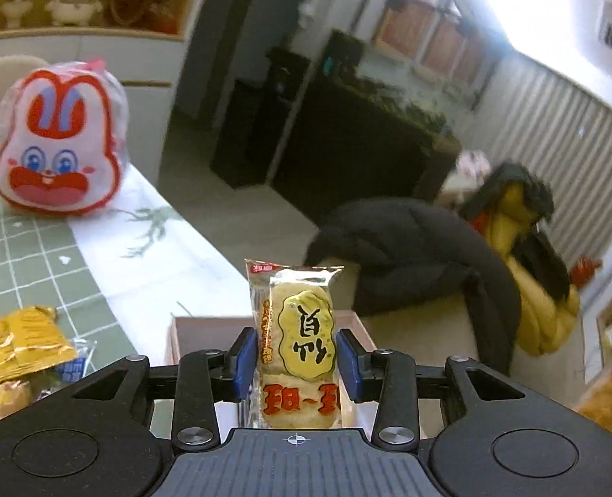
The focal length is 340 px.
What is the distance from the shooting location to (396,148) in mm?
1798

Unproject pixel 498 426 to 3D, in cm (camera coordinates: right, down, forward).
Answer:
(4.2, 3.8, 5.7)

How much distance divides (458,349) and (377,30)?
245.3 cm

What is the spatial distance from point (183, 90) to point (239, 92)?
1.161 m

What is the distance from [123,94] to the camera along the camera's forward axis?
38.3 cm

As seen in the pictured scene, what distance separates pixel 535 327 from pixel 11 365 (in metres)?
1.772

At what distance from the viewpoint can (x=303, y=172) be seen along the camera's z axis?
2.281 m

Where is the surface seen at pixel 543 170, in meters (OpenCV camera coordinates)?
(2.903, -0.954, 3.355)

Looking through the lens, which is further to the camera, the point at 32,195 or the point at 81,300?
the point at 32,195

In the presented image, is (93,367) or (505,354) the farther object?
(505,354)

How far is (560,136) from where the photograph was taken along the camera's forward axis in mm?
3093

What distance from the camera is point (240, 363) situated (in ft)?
0.332

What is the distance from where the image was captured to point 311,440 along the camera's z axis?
60mm

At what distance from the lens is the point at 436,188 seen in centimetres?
200.3

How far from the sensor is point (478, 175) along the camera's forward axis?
3519 mm

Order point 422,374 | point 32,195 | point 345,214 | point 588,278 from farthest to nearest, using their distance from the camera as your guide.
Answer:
point 588,278
point 345,214
point 32,195
point 422,374

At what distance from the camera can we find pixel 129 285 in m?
0.359

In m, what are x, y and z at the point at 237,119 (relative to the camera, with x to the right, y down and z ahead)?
(-0.455, -0.873, 2.161)

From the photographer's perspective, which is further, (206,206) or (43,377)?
(206,206)

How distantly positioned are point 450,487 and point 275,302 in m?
0.112

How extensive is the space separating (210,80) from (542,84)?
3.766 m

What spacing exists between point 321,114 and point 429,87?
70.7cm

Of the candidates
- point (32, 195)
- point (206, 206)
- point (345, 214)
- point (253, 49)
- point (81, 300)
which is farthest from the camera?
point (253, 49)
